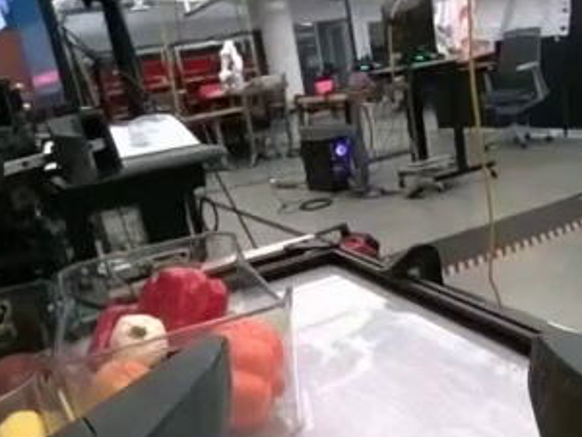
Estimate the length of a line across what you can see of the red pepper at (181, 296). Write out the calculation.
True size ≈ 7.1 cm
Edges: (141, 308), (223, 284)
Size in pixels = √((223 − 141)² + (308 − 284)²) = 85 px
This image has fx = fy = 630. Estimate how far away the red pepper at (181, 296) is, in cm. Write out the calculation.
Depth = focal length × true size ÷ size in pixels = 630 × 7.1 ÷ 85 = 52.6 cm
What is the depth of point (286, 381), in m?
0.451
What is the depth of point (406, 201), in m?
4.932
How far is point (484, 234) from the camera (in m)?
3.818
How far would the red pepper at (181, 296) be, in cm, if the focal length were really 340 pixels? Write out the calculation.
Depth = focal length × true size ÷ size in pixels = 340 × 7.1 ÷ 85 = 28.4 cm
